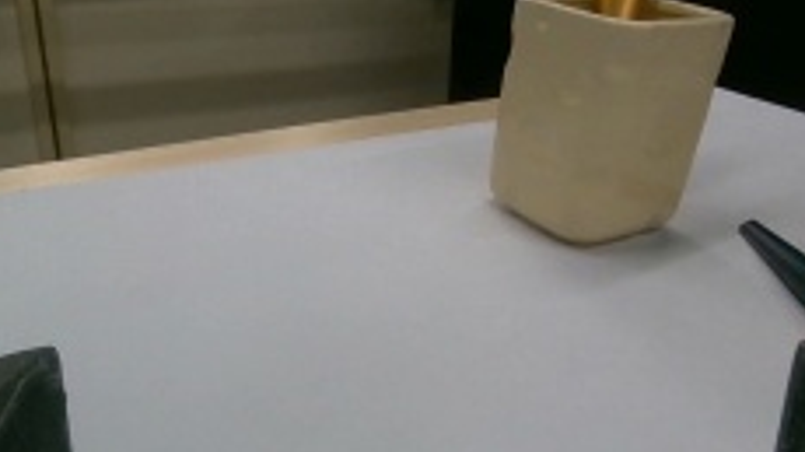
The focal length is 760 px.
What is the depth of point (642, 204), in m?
0.375
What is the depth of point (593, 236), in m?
0.374
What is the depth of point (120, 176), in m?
0.426
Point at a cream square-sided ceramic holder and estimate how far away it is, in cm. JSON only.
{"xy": [610, 78], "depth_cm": 33.4}
